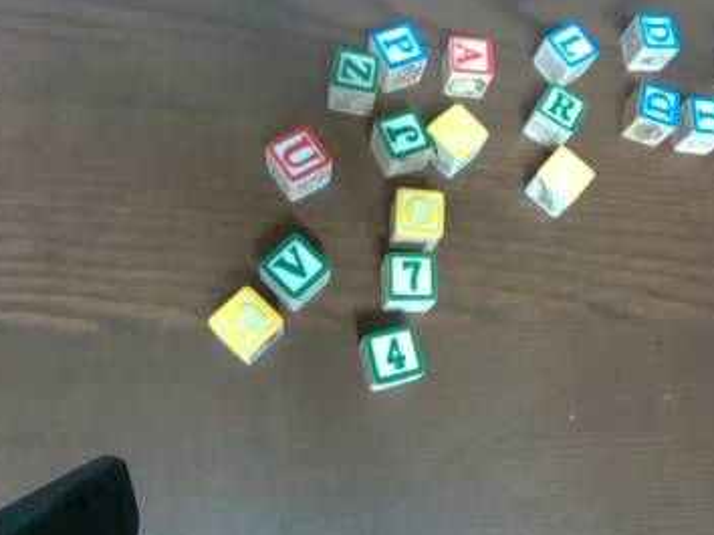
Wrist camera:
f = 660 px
Question: Would nudging the wooden block seen at (247, 324) a little to the left in the camera's view make the gap between the wooden block seen at (247, 324) and the gripper larger or smaller?
Answer: Larger

Question: Pushed sideways the long way to the frame's border, which border does the wooden block seen at (247, 324) hit, right or left?
Answer: Right

